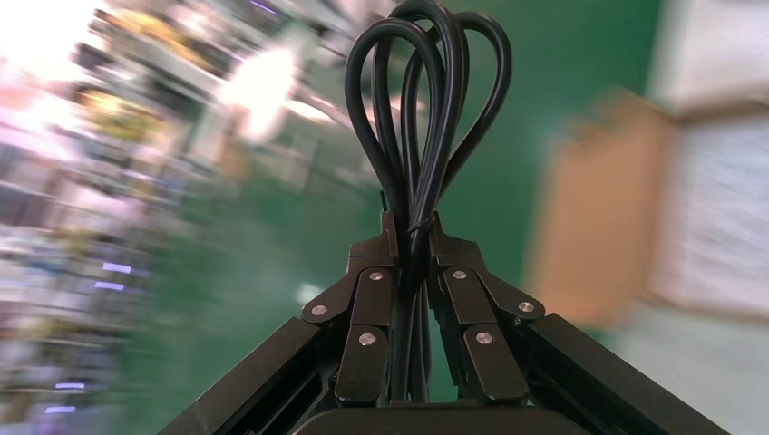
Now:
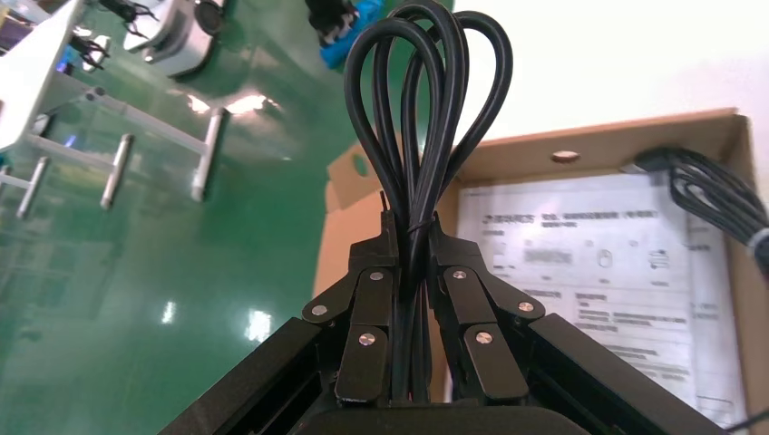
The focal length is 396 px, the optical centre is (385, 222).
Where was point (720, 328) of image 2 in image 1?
out of view
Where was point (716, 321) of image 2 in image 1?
out of view
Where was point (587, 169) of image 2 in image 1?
out of view
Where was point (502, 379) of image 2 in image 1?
on the gripper
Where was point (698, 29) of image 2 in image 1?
out of view
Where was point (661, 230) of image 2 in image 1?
out of view
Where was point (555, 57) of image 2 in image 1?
out of view
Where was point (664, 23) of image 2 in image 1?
out of view
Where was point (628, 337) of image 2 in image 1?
out of view
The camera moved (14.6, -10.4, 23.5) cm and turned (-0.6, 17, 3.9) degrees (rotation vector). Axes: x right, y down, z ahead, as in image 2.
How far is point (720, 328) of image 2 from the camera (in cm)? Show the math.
Same point in image 1: out of view, so can't triangulate
Depth ≈ 22.4 cm
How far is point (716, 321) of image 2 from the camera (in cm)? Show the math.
Same point in image 1: out of view, so can't triangulate
Depth ≈ 22.5 cm
